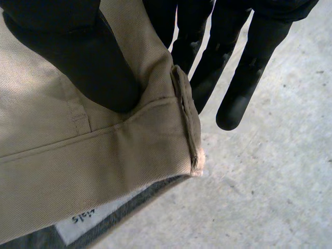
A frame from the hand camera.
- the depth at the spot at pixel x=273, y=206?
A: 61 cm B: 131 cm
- A
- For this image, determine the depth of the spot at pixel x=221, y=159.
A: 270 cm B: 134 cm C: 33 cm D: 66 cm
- D
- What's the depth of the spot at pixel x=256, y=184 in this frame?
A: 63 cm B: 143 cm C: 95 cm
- A
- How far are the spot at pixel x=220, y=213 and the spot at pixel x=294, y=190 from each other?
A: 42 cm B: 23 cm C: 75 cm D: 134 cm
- B
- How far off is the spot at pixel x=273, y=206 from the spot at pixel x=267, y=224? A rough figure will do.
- 6 cm
